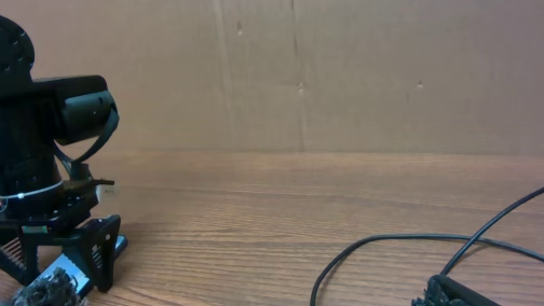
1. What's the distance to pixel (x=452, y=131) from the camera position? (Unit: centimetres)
Roughly 56.2 centimetres.
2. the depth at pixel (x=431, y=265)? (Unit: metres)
Roughly 0.355 metres.
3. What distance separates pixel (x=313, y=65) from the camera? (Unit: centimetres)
Roughly 59.1 centimetres.
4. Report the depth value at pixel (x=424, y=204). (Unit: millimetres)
Roughly 455 millimetres.
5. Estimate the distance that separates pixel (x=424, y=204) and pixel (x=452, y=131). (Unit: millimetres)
Roughly 170 millimetres.
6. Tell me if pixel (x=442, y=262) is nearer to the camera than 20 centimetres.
No.
